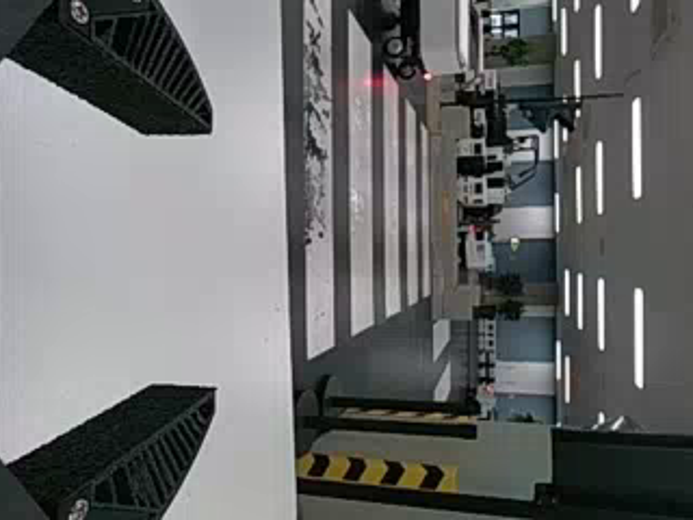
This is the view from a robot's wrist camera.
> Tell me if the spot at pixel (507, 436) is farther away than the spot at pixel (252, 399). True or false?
True.
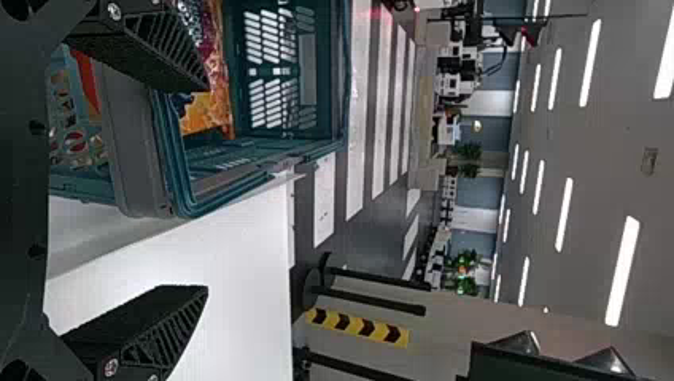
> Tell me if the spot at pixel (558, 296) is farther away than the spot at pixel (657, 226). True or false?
True.
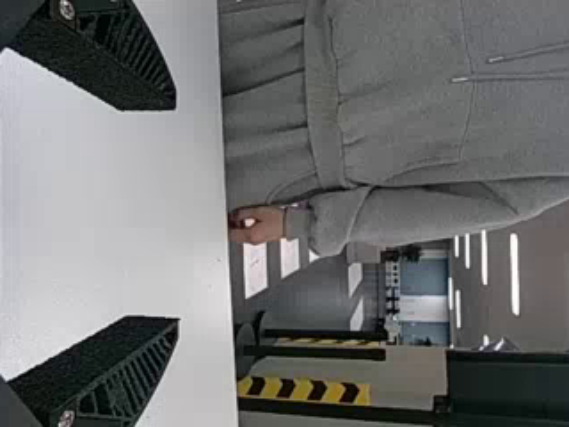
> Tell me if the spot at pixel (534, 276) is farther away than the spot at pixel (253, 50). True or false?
True.
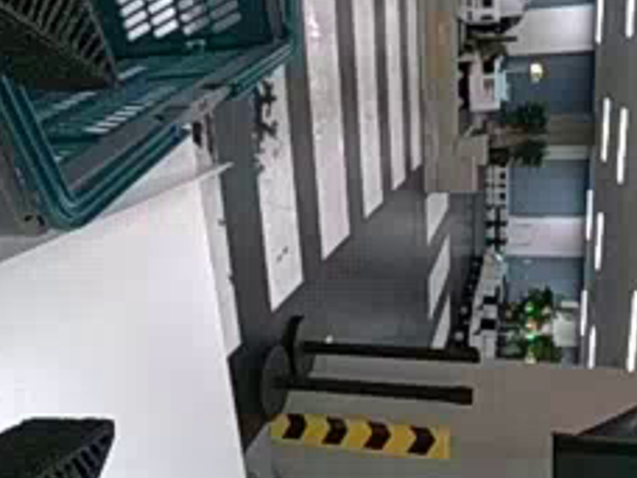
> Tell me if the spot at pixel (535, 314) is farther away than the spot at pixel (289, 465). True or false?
True.
